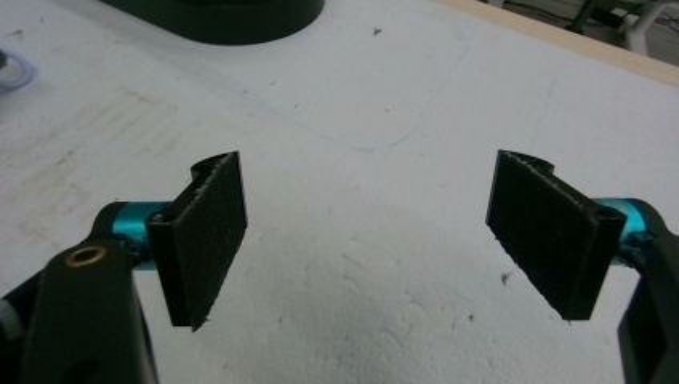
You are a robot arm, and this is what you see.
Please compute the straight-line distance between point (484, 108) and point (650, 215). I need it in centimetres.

17.6 centimetres

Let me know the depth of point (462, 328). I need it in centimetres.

15.5 centimetres

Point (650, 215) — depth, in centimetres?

8.0 centimetres

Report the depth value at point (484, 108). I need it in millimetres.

241 millimetres

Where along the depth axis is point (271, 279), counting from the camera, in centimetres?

16.3 centimetres

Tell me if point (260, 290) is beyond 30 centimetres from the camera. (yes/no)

no

